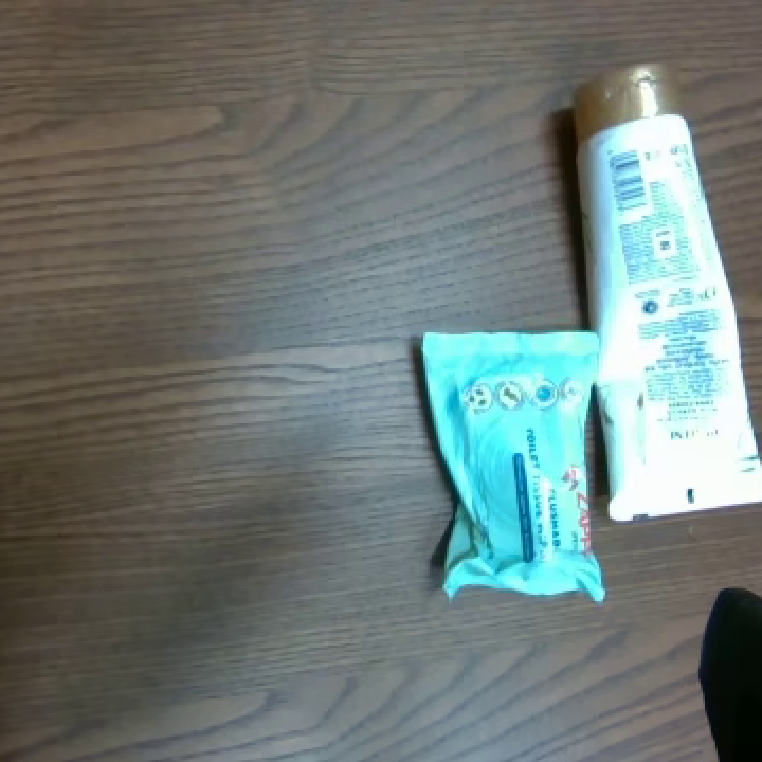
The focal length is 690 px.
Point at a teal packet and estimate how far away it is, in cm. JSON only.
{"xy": [509, 379], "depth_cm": 32.4}
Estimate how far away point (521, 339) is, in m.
0.329
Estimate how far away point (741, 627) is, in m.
0.080
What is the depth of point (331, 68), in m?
0.341
